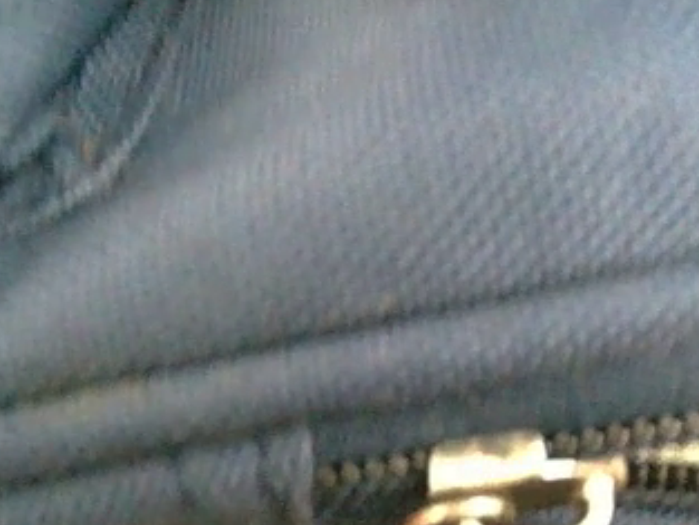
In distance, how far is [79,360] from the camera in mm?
62

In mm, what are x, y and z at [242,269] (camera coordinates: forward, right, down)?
(63, -8, 1)

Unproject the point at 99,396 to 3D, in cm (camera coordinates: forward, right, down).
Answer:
(6.3, -1.8, 1.0)

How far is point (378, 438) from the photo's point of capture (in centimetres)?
6.5

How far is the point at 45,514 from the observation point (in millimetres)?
64

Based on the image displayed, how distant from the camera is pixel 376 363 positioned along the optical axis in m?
0.06

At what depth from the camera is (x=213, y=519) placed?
65 mm

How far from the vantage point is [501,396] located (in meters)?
0.07

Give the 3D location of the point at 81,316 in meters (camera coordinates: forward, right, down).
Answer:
(0.063, -0.019, 0.004)

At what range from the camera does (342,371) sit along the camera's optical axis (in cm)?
6.2

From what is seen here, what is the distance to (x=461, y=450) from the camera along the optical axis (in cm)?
6.6

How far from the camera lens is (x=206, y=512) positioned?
0.06 metres
